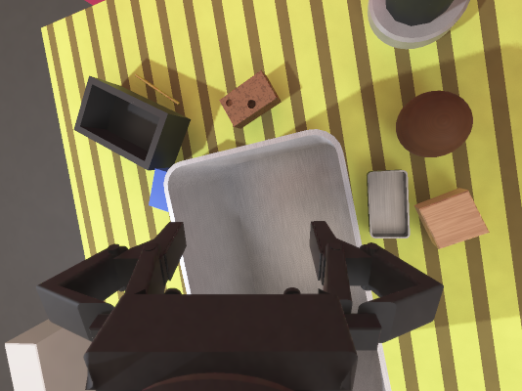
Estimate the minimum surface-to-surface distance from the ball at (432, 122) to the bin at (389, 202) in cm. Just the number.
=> 2.0
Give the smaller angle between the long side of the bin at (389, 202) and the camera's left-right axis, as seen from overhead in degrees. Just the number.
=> 86
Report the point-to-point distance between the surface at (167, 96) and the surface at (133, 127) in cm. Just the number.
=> 6.6
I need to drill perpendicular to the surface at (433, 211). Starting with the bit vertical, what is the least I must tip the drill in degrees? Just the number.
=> 0
